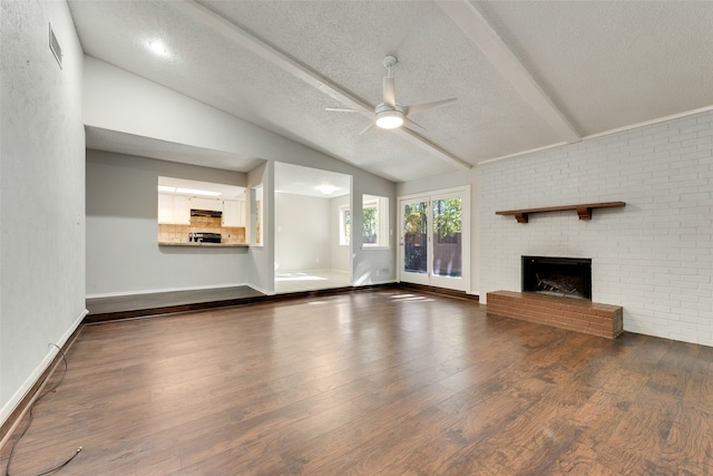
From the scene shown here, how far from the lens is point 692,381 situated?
91.0 inches

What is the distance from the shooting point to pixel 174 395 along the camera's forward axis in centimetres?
207

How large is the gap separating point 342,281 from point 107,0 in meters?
5.85

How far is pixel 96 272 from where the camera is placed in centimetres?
475

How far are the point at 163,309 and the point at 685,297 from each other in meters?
6.62

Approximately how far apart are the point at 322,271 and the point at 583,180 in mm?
7279

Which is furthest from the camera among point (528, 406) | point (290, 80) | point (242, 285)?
point (242, 285)

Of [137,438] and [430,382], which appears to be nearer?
[137,438]

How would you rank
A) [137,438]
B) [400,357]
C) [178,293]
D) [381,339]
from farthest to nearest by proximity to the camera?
[178,293] → [381,339] → [400,357] → [137,438]

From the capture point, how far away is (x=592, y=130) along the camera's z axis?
3.88 m

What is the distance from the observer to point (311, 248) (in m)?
9.78

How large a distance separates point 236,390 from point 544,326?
3805 millimetres

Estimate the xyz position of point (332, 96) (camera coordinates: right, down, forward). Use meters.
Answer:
(-0.32, -1.91, 3.91)

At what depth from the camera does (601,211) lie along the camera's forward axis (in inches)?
154

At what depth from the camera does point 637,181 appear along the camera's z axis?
361 centimetres

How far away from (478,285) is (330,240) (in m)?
5.83

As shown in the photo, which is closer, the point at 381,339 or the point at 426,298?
the point at 381,339

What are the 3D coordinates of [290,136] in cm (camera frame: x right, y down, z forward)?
(-125, -191, 546)

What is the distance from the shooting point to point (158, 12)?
10.1 feet

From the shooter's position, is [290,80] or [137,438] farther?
[290,80]

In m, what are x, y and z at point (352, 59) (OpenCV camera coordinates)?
(-0.04, -2.00, 3.25)

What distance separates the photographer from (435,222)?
247 inches

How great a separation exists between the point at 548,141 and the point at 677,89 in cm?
141
